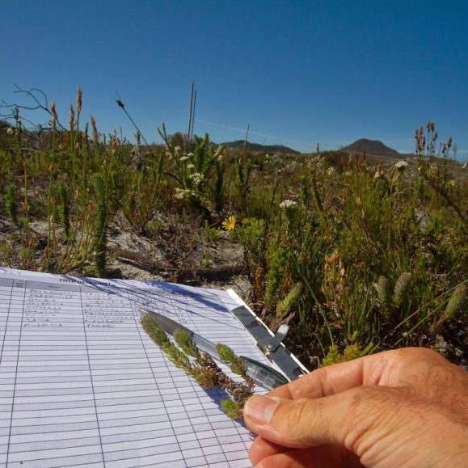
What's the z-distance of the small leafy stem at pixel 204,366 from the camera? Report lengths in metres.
Around 0.235 metres.
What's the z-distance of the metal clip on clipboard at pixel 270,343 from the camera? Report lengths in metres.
Around 0.328 metres.
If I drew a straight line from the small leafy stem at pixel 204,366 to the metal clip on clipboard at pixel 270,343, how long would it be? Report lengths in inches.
Roughly 4.0 inches in a straight line.
